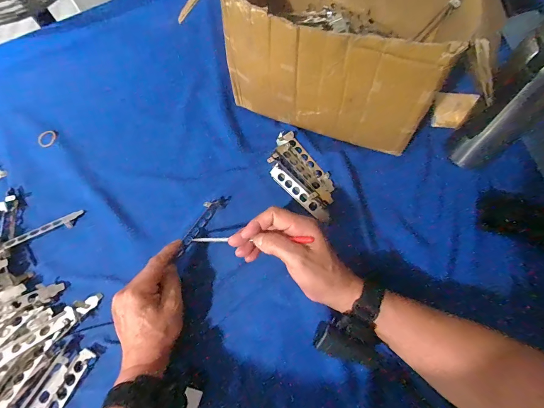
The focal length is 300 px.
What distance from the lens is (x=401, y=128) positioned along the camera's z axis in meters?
0.417

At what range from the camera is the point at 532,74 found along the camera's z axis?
0.318 metres

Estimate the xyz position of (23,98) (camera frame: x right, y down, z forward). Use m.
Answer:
(-0.448, -0.191, 0.555)

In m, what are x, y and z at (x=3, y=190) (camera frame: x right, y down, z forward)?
(-0.426, -0.022, 0.487)

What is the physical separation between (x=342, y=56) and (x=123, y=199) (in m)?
0.369

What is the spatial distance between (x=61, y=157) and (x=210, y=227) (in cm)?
29.6

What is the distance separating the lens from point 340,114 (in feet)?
1.428

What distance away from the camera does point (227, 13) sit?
364 millimetres

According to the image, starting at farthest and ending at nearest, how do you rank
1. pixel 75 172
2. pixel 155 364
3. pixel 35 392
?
pixel 75 172 > pixel 35 392 > pixel 155 364

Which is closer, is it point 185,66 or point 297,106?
point 297,106

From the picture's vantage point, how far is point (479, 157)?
0.431 metres

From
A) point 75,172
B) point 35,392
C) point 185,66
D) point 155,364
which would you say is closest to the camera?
point 155,364

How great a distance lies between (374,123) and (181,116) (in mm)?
322

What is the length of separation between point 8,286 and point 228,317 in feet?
0.983

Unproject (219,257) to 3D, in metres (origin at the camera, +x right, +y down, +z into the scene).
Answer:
(-0.072, 0.073, 0.418)

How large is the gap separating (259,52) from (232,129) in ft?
0.502

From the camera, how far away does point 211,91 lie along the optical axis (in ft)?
1.775

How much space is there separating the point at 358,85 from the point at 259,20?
0.140 metres

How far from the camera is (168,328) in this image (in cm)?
34.0

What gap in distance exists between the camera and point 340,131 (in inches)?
18.43

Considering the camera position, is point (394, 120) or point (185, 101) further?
point (185, 101)

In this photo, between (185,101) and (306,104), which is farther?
(185,101)

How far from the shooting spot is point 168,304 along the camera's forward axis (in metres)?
0.347
